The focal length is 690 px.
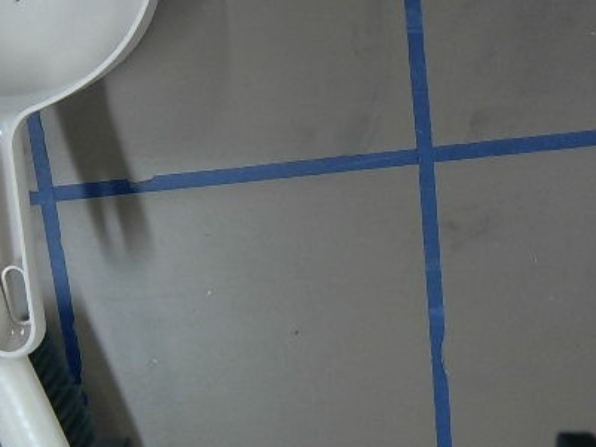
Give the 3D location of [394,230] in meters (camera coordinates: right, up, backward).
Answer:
(0.062, -0.005, -0.442)

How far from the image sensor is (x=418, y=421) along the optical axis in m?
0.469

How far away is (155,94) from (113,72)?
0.029 m

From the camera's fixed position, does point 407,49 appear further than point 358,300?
No

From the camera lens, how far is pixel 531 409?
1.524ft

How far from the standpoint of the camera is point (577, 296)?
0.447 m

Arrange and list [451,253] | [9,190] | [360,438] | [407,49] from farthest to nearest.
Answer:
1. [360,438]
2. [451,253]
3. [407,49]
4. [9,190]

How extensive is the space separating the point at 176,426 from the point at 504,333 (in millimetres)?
230

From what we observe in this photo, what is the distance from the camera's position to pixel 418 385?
1.521 feet

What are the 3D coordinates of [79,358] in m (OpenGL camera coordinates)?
(-0.147, -0.091, -0.467)

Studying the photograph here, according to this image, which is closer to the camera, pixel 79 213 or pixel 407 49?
pixel 407 49

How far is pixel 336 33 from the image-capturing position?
1.365 ft

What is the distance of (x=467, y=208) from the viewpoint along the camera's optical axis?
0.437 m

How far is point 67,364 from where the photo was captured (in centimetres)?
46.8

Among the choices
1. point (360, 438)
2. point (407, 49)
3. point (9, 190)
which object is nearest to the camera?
point (9, 190)

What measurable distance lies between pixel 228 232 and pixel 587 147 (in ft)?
0.763

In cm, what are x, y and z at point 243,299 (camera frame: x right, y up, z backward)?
(-3.6, -5.0, -45.5)

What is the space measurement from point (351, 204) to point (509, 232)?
10.2cm

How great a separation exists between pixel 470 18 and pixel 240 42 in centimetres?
14.1

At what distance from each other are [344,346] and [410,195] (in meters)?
0.110

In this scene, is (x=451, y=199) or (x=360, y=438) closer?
(x=451, y=199)

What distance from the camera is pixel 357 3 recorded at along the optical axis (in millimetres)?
412

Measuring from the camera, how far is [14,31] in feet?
1.385
